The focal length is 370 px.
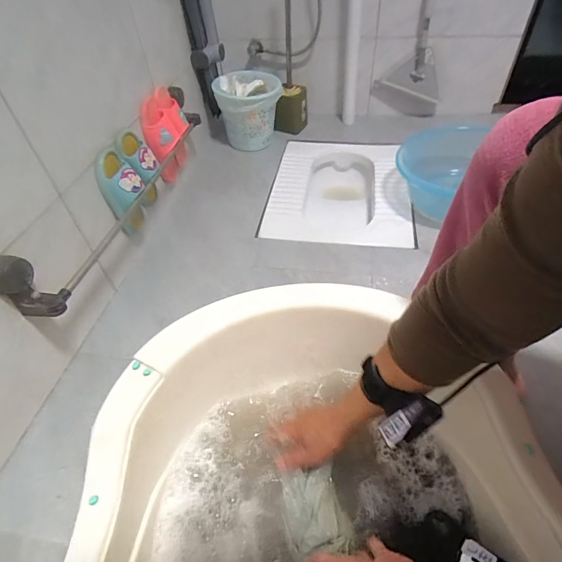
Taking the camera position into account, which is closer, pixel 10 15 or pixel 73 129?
pixel 10 15

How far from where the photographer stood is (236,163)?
50.96 inches

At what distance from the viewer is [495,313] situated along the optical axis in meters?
0.31

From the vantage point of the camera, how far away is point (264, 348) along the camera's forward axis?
593mm

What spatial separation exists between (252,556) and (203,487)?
114 mm

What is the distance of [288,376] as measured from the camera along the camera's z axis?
63.5 cm

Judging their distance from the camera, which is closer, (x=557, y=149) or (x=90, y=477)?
(x=557, y=149)

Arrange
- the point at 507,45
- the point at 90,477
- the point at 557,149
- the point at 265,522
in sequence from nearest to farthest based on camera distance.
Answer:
the point at 557,149 → the point at 90,477 → the point at 265,522 → the point at 507,45

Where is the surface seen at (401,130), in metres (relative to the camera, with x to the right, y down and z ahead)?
(0.478, -0.599, 1.425)

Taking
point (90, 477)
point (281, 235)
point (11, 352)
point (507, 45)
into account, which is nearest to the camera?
point (90, 477)

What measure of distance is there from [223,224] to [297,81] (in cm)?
67.5

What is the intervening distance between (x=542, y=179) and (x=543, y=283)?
0.08 metres

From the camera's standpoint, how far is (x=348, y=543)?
47.2 centimetres

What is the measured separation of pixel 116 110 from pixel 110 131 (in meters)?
0.08

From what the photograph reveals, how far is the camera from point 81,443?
65.1cm

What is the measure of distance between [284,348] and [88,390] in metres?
0.40

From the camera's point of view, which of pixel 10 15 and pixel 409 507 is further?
pixel 10 15

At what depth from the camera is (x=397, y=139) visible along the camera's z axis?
143.3 cm

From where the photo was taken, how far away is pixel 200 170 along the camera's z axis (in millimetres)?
1204

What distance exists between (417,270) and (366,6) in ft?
3.09

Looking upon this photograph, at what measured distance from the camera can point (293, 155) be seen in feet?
4.32

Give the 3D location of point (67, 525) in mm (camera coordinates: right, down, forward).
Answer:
(-320, 364, 568)

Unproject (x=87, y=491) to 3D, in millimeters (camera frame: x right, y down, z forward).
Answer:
(-214, 233, 418)
